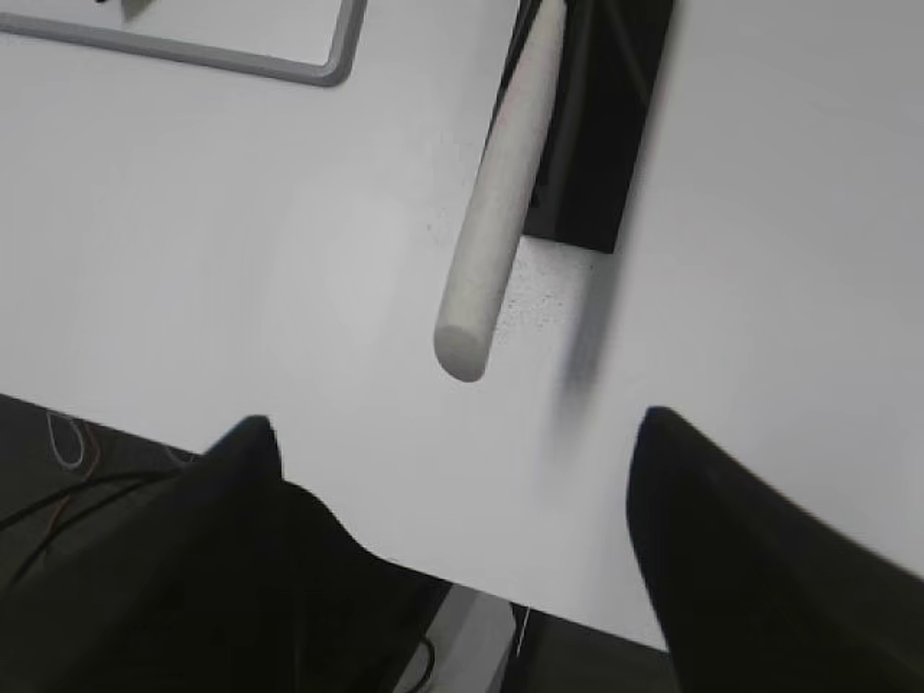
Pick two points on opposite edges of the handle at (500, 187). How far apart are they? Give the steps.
Physical size ≈ 1.9 cm
Edges: (476, 181), (531, 195)
Size in pixels = √((531 − 476)² + (195 − 181)²) = 57 px
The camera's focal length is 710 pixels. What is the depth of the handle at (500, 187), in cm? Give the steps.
Distance = focal length × physical size ÷ size in pixels = 710 × 1.9 ÷ 57 = 23.7 cm
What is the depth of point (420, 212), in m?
0.381
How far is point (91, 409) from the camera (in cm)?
40.5
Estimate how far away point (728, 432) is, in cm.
34.8
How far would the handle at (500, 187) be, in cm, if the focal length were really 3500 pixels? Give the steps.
Distance = focal length × physical size ÷ size in pixels = 3500 × 1.9 ÷ 57 = 116.7 cm
